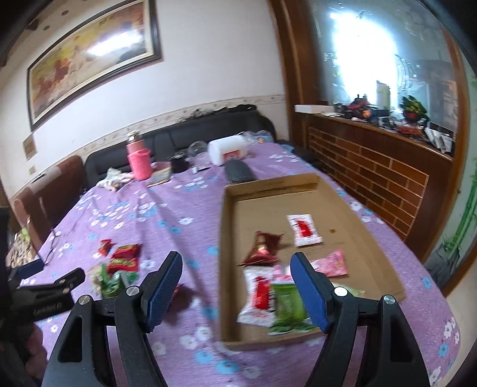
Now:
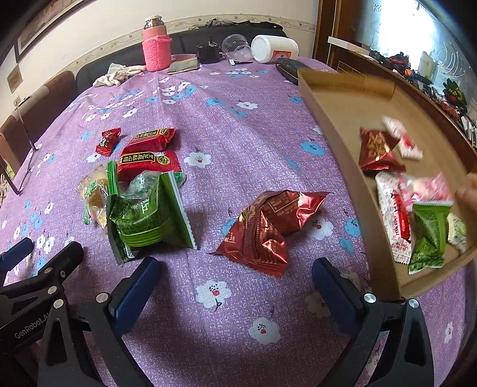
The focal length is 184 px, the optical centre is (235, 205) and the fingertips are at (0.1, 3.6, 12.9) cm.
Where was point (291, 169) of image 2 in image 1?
[188, 270]
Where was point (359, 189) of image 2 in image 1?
[220, 279]
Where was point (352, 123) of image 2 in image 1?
[255, 226]
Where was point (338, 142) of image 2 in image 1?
[222, 249]
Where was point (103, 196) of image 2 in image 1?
[100, 281]
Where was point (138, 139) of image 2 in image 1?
[119, 250]
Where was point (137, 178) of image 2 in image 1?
[116, 273]
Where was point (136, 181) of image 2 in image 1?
[115, 275]
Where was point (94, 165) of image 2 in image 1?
[97, 261]
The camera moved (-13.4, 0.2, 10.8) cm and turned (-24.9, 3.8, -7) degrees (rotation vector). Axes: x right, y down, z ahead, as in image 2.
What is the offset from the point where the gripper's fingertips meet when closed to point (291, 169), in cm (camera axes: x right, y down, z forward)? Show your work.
Match in image 1: (188, 270)
Lens distortion: too large to triangulate
Estimated depth ≈ 14.0 cm
Right of the camera ≈ 4.5 cm
Down from the camera ≈ -2.9 cm
From the fingertips = (right, down, depth) - fingertips = (4.5, -2.9, 14.0) - (0.1, 3.6, 12.9) = (4.4, -6.5, 1.1) cm
Would the fingertips close on that exact spot? no
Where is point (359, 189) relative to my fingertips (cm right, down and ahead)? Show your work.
Match in image 1: (220, 279)
Lens distortion: too large to triangulate
Estimated depth ≈ 11.7 cm
Right of the camera ≈ 9.5 cm
Down from the camera ≈ -1.2 cm
From the fingertips = (right, down, depth) - fingertips = (9.5, -1.2, 11.7) - (0.1, 3.6, 12.9) = (9.4, -4.8, -1.2) cm
Would the fingertips close on that exact spot? no
